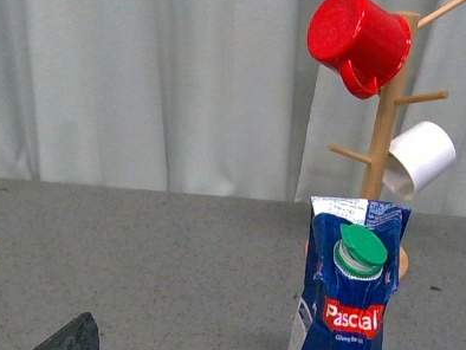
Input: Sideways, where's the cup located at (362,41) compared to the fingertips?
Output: right 3.4 inches
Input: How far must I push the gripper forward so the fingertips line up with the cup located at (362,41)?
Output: approx. 13.9 inches
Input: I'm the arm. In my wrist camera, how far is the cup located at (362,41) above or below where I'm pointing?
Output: up 0.7 inches
